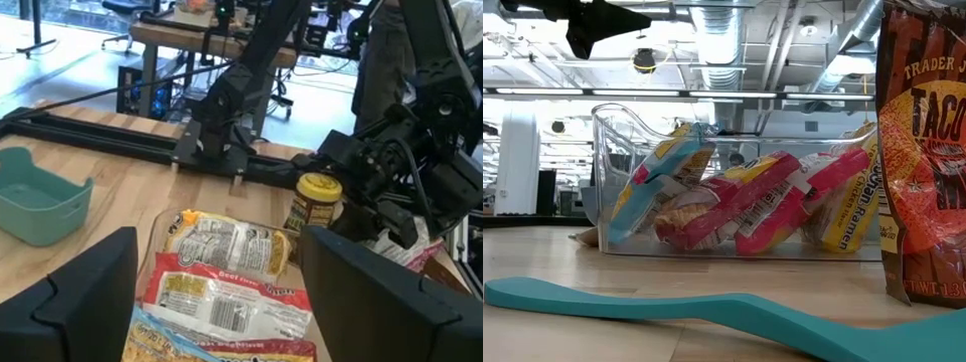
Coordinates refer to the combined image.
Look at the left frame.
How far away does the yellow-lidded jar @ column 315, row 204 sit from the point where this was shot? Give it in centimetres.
~50.4 centimetres
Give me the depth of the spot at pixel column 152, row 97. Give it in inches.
~80.0 inches
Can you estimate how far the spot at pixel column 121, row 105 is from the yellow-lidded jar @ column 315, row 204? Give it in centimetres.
~231.3 centimetres
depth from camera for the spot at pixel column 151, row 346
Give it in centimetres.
~22.2 centimetres
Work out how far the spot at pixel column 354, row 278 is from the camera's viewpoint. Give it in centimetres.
~8.3 centimetres
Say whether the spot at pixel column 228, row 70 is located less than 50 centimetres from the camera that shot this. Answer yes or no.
no
